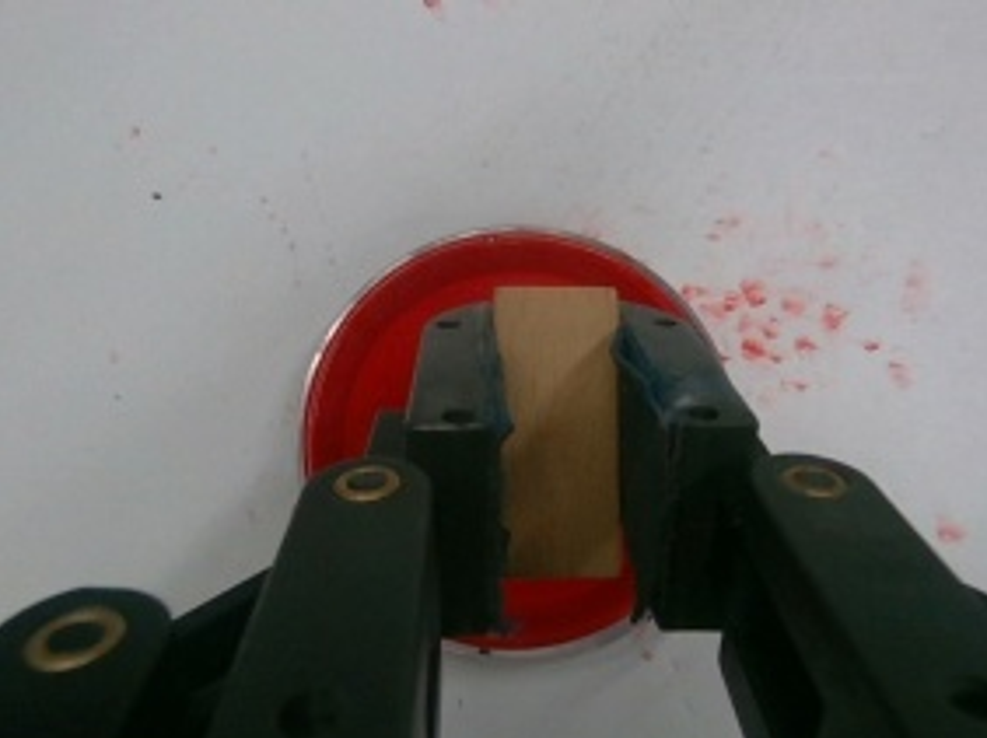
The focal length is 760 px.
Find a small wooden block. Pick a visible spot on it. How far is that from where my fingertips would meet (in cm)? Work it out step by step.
Where the fingertips would meet: pixel (545, 387), depth ≈ 10.8 cm
Small wooden block: pixel (554, 323), depth ≈ 10.4 cm
Ahead = object depth − fingertip depth = 10.4 − 10.8 = -0.4 cm
Right of the fingertips ≈ 0.1 cm
Down from the fingertips ≈ -0.9 cm
Straight-line distance = √(ahead² + right² + down²) = √((-0.4)² + 0.1² + (-0.9)²) = 1.0 cm
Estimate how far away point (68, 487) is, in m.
0.16
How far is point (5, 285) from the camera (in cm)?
16.4
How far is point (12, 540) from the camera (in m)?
0.15
